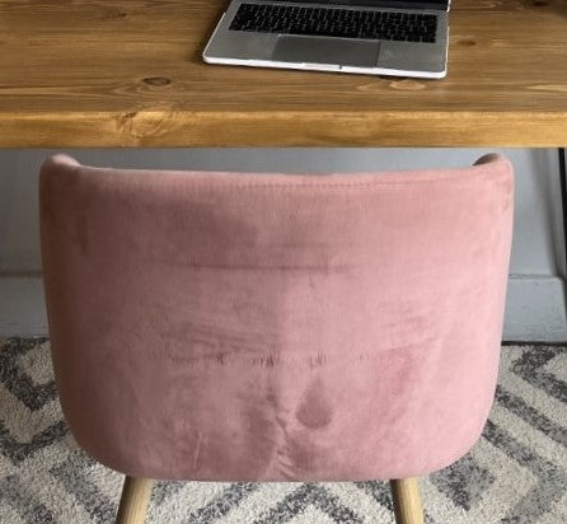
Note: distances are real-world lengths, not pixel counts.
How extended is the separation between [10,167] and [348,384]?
107 cm

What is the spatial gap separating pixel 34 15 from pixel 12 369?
713mm

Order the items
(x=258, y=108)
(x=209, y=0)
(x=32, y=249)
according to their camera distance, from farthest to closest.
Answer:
(x=32, y=249)
(x=209, y=0)
(x=258, y=108)

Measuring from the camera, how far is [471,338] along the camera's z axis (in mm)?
1167

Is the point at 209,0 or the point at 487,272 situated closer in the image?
the point at 487,272

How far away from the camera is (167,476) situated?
4.10ft

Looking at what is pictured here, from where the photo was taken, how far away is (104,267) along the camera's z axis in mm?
1088

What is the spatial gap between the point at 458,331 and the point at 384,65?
439 mm

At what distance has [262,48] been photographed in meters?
1.51

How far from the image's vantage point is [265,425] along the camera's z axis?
119 cm

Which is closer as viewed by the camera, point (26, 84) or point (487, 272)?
point (487, 272)

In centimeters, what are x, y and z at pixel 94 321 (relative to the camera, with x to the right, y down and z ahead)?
(-18, 6, 113)

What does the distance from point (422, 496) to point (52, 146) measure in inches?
32.3

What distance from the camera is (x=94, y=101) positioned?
1385 millimetres

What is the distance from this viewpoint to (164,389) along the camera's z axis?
3.83 feet

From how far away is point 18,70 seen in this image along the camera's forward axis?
1467 mm

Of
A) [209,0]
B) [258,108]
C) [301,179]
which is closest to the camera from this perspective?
[301,179]

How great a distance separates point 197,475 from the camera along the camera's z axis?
125 cm

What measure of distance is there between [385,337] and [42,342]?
46.4 inches

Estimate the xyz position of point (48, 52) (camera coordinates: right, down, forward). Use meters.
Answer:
(-0.30, -0.27, 1.52)

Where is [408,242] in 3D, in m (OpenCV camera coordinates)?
(0.11, -0.02, 1.05)

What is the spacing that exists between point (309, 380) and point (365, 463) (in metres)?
0.14

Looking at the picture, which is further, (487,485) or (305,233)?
(487,485)
